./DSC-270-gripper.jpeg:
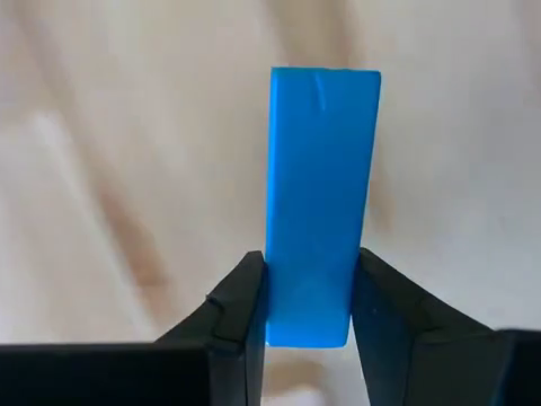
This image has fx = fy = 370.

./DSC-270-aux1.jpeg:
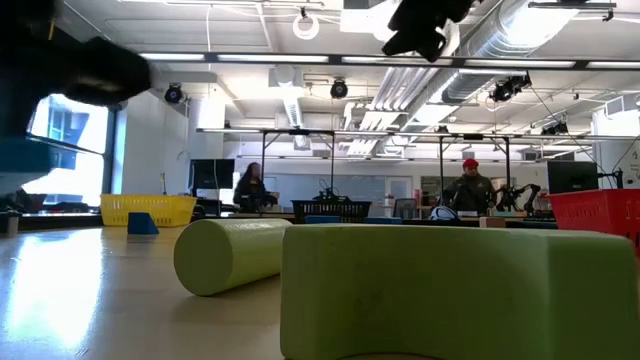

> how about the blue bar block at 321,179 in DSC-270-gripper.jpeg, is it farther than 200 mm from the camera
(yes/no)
no
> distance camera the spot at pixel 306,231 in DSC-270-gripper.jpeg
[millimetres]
89
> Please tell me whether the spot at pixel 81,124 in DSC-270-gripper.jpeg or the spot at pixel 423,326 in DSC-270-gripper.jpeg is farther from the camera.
spot at pixel 81,124 in DSC-270-gripper.jpeg
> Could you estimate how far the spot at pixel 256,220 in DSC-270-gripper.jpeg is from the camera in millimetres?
150
